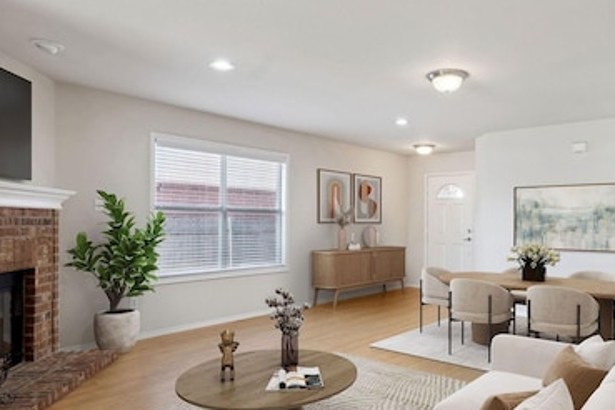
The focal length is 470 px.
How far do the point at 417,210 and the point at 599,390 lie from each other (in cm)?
756

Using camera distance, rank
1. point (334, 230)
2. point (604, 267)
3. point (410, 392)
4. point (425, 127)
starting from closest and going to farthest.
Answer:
1. point (410, 392)
2. point (604, 267)
3. point (425, 127)
4. point (334, 230)

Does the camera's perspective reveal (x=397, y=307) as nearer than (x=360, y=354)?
No

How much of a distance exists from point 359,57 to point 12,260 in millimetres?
3130

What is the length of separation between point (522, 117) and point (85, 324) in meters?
5.32

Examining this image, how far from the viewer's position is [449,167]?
851 centimetres

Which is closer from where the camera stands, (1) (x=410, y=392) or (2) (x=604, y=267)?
(1) (x=410, y=392)

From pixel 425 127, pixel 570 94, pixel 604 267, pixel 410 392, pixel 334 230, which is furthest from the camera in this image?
pixel 334 230

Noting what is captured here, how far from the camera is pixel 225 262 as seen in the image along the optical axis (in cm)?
630

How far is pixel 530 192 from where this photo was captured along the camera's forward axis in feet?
19.7

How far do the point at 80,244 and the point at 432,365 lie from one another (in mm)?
3444

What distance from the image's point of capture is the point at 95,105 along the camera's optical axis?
207 inches

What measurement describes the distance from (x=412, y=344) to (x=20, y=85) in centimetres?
414

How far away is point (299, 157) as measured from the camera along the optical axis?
7.14m

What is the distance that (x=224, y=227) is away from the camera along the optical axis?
6.31 m

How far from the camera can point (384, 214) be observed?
8.55 metres

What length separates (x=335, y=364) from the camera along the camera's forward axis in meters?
3.11

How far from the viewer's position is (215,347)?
195 inches

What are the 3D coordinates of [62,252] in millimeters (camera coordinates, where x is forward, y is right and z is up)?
(5019, -2289, -473)

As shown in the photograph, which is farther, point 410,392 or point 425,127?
point 425,127

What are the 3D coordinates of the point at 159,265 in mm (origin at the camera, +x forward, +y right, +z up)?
(5703, -1616, -702)

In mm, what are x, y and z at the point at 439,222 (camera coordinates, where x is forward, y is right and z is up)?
(8588, 2496, -331)

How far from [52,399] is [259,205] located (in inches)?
141
